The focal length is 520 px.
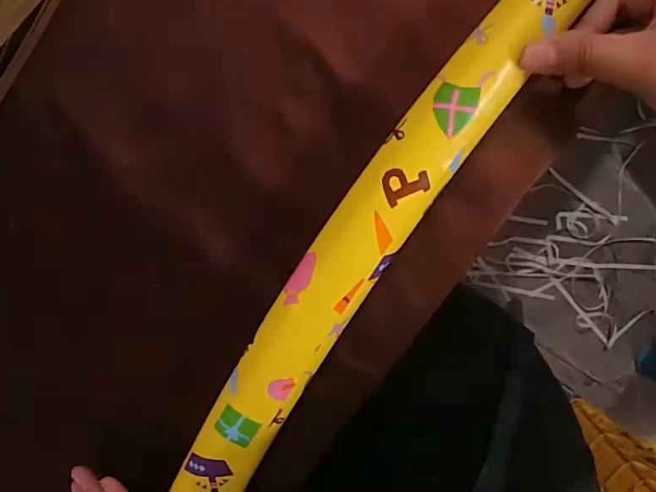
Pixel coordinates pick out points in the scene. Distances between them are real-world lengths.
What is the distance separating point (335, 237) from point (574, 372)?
100.1 cm

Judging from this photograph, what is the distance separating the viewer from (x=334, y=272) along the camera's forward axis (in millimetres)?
207

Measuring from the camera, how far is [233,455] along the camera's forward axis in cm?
22.5

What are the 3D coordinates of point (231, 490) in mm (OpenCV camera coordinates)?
(-56, 116, 235)

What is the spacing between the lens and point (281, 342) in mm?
212

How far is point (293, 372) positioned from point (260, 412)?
0.025 meters

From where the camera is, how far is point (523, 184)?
223 millimetres

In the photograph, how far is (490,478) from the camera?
0.341 metres

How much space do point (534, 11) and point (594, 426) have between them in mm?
982

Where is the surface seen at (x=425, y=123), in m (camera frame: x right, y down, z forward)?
(0.037, -0.048, 0.196)

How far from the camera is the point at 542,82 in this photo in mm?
206

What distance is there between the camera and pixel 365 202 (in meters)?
0.202

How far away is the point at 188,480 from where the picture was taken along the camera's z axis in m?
0.230

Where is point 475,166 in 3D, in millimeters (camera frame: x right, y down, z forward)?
(63, -35, 217)

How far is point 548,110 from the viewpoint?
0.210 m
